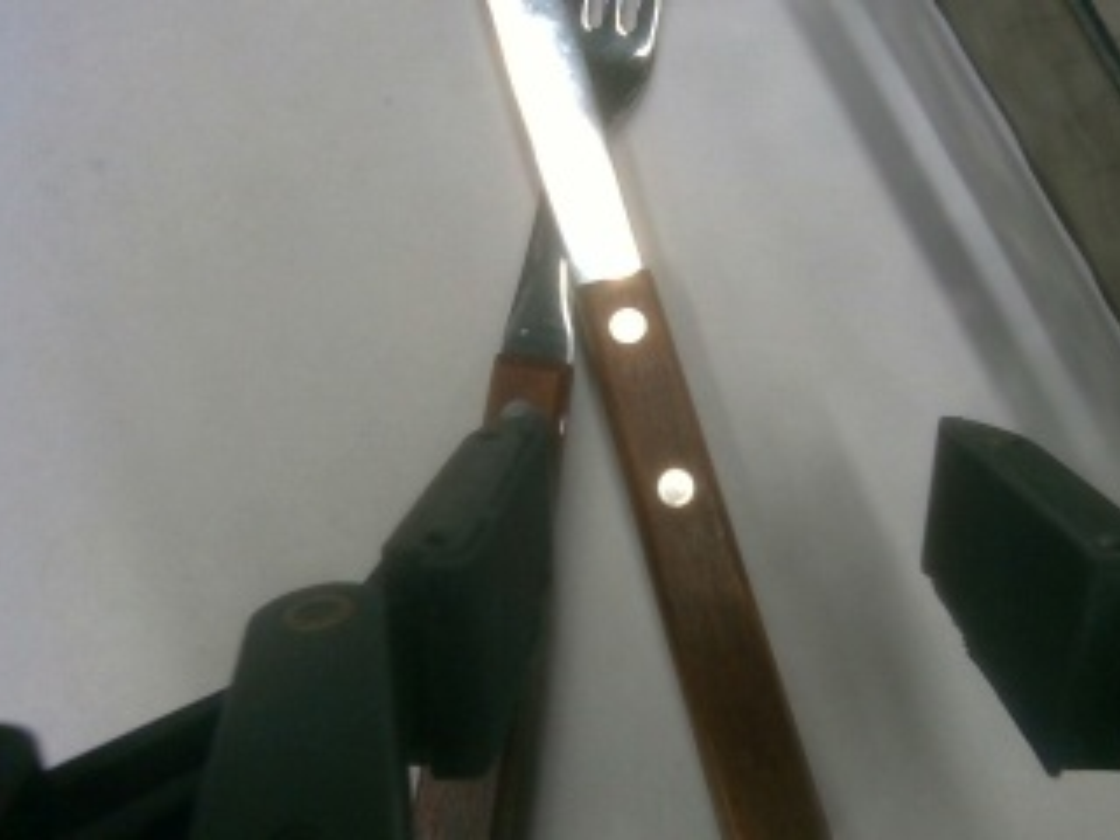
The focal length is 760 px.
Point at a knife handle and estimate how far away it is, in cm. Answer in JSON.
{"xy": [757, 771], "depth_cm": 11.5}
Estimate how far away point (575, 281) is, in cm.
13.0
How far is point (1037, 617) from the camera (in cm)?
7.5
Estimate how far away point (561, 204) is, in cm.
13.3
